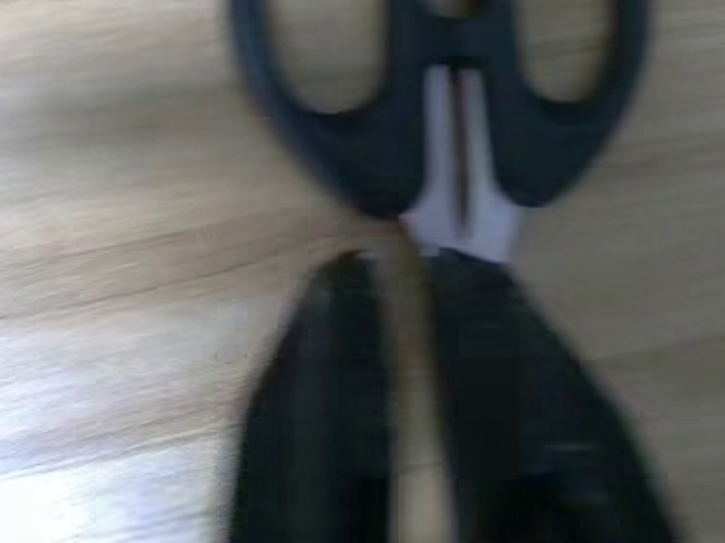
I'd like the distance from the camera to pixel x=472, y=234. 11 cm
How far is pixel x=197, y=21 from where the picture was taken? 11 cm
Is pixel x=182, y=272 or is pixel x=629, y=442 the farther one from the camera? pixel x=182, y=272
